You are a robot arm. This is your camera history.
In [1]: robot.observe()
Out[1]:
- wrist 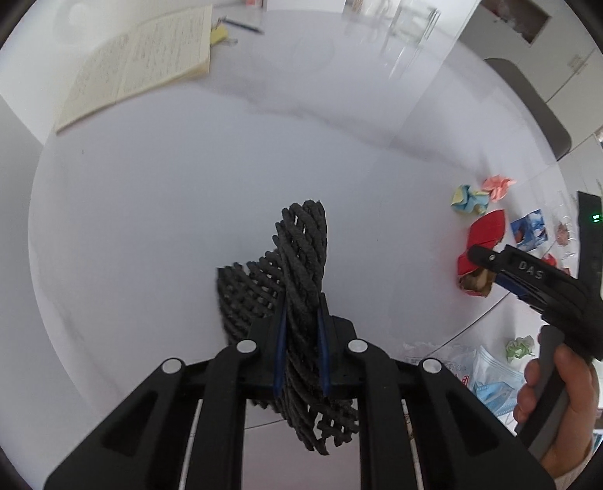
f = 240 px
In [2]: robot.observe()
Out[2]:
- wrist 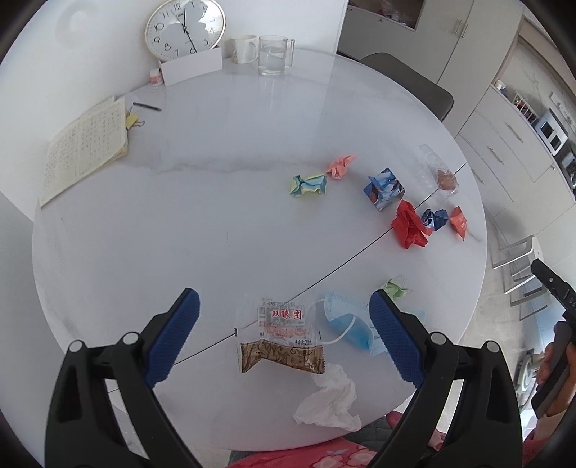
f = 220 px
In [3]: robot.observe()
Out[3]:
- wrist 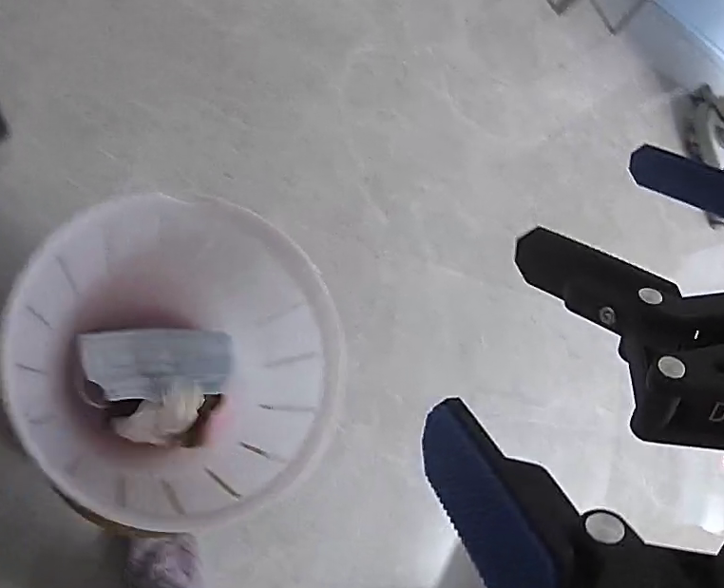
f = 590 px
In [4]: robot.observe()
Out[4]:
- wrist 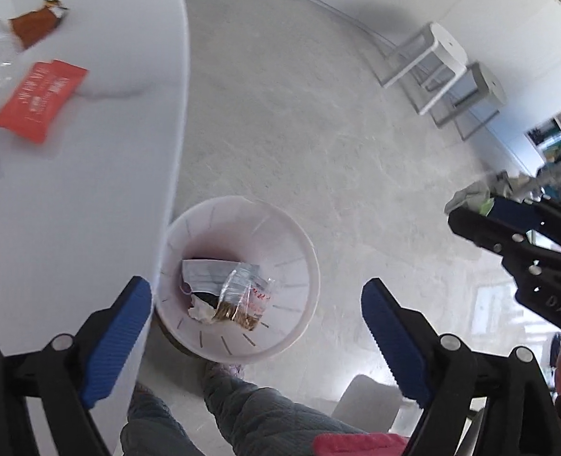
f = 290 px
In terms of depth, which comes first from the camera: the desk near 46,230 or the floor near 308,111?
The desk.
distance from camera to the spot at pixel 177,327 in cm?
39.6cm.
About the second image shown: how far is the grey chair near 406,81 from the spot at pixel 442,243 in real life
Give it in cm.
72.3cm.
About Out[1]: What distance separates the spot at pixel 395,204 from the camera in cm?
22.7cm.
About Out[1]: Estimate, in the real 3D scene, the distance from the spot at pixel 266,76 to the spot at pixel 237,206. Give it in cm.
20.1cm.
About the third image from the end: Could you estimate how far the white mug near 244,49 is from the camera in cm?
52.6cm.
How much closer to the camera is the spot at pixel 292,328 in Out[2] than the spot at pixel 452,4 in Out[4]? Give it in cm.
87.0cm.
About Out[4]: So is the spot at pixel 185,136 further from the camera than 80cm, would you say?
Yes.
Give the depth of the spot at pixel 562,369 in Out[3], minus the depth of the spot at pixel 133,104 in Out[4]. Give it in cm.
109.6cm.
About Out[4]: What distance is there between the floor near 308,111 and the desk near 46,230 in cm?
119.4cm.
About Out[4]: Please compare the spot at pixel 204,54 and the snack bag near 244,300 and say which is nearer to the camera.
The snack bag near 244,300.
